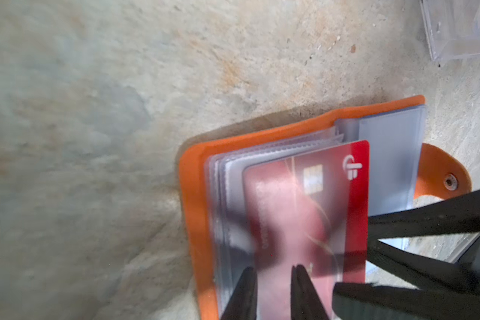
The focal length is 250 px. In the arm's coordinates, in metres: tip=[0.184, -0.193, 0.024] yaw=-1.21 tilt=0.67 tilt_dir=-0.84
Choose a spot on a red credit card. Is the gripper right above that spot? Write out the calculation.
Red credit card: at (304, 193)
Spot straight below the gripper: (261, 271)
Error right in the picture ≈ 0.017 m
Error up in the picture ≈ 0.028 m
Picture right, in the arm's axes = (cos(yaw), sin(yaw)) = (cos(-1.21), sin(-1.21)) = (0.353, -0.936)
Picture up, in the arm's axes = (-sin(yaw), cos(yaw)) = (0.936, 0.353)
Move = error right × picture right + error up × picture up = 0.017 × (0.353, -0.936) + 0.028 × (0.936, 0.353) = (0.032, -0.006) m
Target = tip + move = (0.184, -0.193) + (0.032, -0.006) = (0.216, -0.199) m
Length of the move = √(0.032² + (-0.006)²) = 0.033 m
Lined up (within 0.02 m)? 0.033 ≥ 0.02, so no
